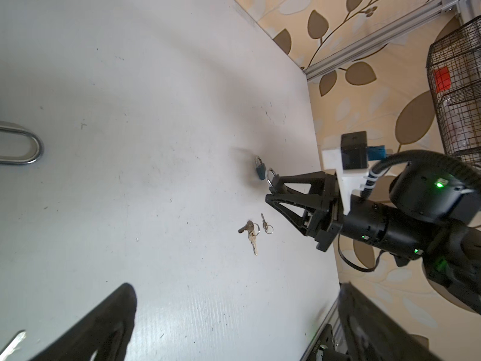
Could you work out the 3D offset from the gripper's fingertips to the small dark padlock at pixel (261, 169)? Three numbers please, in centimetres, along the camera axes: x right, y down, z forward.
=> (4.6, -6.9, 29.6)
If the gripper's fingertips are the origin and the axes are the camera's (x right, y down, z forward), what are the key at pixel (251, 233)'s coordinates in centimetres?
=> (2.4, 3.6, 25.2)
